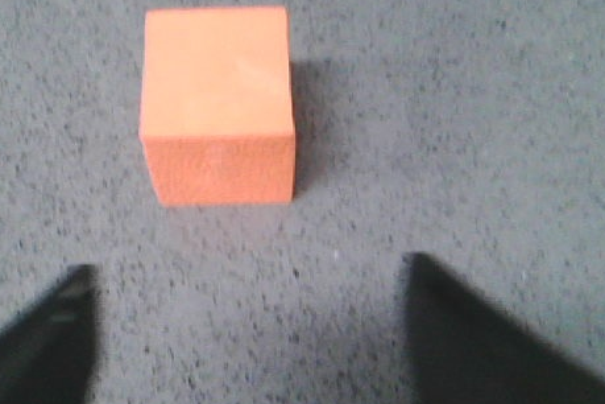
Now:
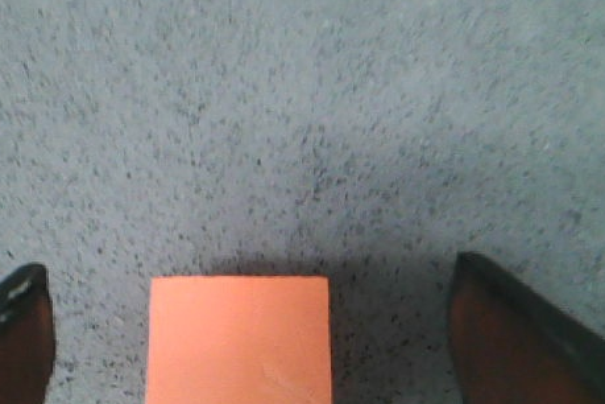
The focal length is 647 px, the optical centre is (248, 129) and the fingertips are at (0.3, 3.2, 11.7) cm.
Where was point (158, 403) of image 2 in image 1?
[152, 87]
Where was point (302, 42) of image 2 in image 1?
out of view
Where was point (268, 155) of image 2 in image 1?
out of view
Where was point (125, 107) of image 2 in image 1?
out of view
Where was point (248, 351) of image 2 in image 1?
[223, 54]
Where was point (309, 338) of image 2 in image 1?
[271, 43]
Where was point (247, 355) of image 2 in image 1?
[222, 56]
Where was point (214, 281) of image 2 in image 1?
[195, 13]
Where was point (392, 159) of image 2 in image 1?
out of view
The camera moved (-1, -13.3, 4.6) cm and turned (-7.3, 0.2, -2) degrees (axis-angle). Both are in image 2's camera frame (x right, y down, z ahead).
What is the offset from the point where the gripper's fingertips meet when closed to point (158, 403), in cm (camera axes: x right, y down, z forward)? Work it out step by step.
Match in image 1: (152, 87)
Lens distortion: small
Without the rotation = (152, 87) rotated by (7.3, -0.2, 2) degrees = (151, 0)
Disparity in y = 0 - 403 = -403 px
Pixels from centre = 0 - 129 = -129 px
Depth = (focal length · move down - pixels from centre · move ahead) / disparity = (647 · (-13.3) - (-129) · 4.6) / (-403) = (-8605.1 - (-593.4)) / (-403) = -8011.7 / (-403) = 19.9 cm
Right of the camera = (x - centre x) · depth / focal length = (158 - 248) · 19.9 / 647 = -2.8 cm
Down from the camera = (y - centre y) · depth / focal length = (403 - 129) · 19.9 / 647 = 8.4 cm
Offset = (right, down, depth) - fingertips = (-2.8, 8.4, 19.9) - (0.3, 3.2, 11.7) = (-3.1, 5.2, 8.2) cm
If I closed now, would that point be between the fingertips? no
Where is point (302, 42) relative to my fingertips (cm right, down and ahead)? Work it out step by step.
Match in image 1: out of view, so can't triangulate
Depth by eye ≈ 32.4 cm
Right of the camera = (x - centre x) · depth / focal length = (302 - 248) · 32.4 / 647 = 2.7 cm
Down from the camera = (y - centre y) · depth / focal length = (42 - 129) · 32.4 / 647 = -4.4 cm
Offset = (right, down, depth) - fingertips = (2.7, -4.4, 32.4) - (0.3, 3.2, 11.7) = (2.4, -7.6, 20.7) cm
If I closed now, would that point be between the fingertips? no
